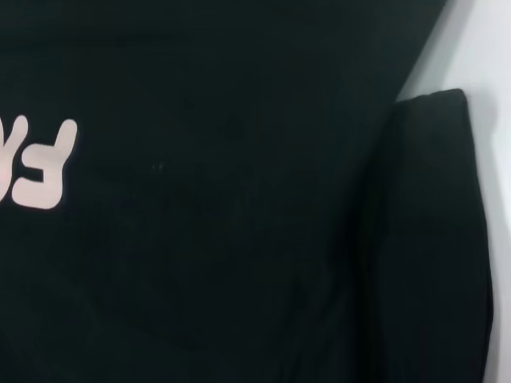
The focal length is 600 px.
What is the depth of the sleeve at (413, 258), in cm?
20.4
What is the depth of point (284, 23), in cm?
25.6
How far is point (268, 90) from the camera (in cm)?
25.2
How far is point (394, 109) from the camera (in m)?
0.22
